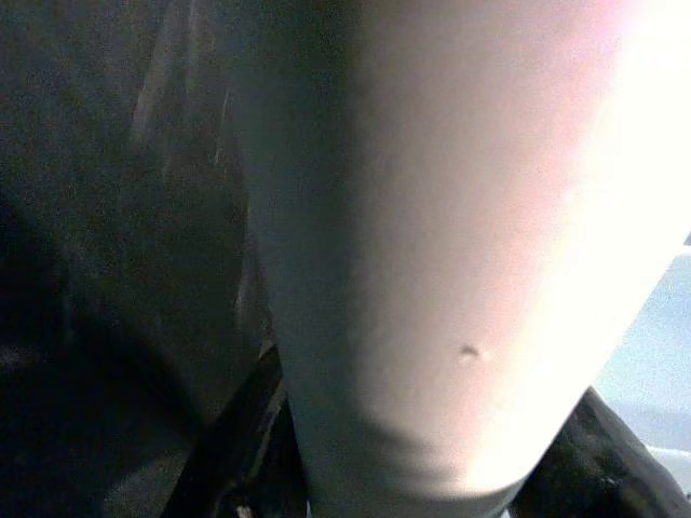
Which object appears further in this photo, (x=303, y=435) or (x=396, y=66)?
(x=303, y=435)

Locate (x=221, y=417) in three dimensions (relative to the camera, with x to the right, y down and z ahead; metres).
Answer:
(-0.019, 0.024, 0.066)

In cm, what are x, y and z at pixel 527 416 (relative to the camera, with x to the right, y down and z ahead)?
(2.3, 2.0, 5.5)

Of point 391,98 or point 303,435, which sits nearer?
point 391,98

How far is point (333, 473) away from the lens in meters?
0.064

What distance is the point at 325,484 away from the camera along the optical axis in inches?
2.66

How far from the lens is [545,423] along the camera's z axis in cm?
5.8

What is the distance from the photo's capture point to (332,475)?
65 mm

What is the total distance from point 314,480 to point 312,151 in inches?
2.10

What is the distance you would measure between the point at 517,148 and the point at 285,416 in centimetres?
5.0

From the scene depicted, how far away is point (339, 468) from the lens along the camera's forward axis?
0.063 m

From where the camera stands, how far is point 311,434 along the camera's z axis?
63mm

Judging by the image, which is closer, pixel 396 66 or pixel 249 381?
pixel 396 66

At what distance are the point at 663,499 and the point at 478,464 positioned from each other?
2.3 cm

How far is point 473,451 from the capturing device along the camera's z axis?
0.056 m

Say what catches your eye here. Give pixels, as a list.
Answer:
- leg (433, 248)

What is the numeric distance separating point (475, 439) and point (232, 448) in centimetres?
3.4

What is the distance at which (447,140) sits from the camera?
0.040 m
